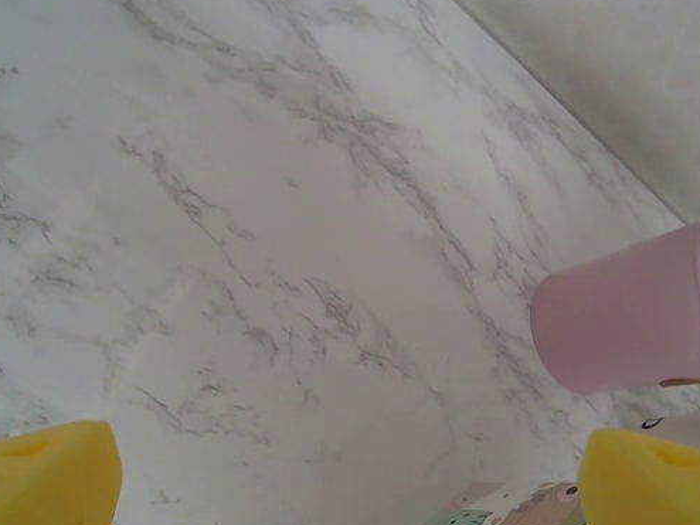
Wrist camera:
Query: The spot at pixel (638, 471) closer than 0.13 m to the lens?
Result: yes
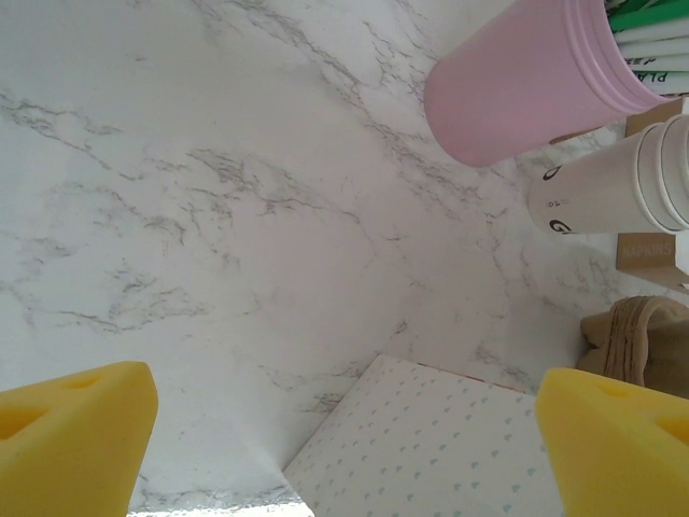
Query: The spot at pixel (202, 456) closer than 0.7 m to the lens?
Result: yes
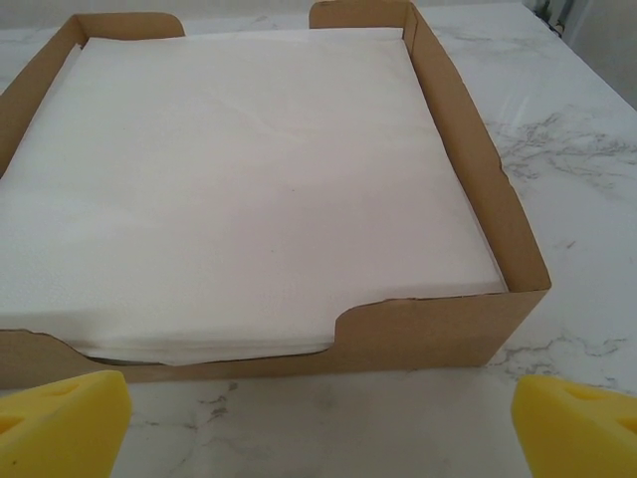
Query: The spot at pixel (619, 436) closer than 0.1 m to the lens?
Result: yes
